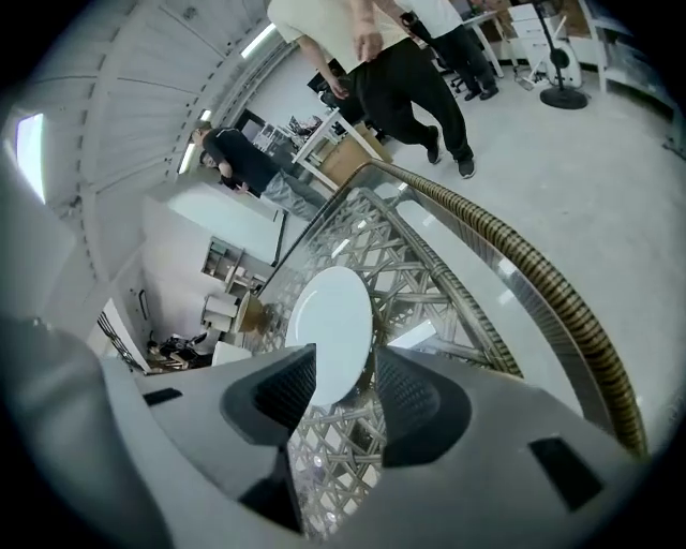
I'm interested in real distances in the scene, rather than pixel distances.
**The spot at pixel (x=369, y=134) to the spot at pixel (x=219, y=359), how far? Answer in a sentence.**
The distance separating the spot at pixel (x=369, y=134) and the spot at pixel (x=219, y=359) is roughly 72.5 inches.

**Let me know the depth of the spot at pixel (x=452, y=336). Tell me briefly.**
The spot at pixel (x=452, y=336) sits 3.7 inches from the camera.

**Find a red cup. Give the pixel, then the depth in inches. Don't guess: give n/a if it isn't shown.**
n/a

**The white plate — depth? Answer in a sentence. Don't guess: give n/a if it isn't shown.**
Measured from the camera, the white plate is 6.9 inches away.

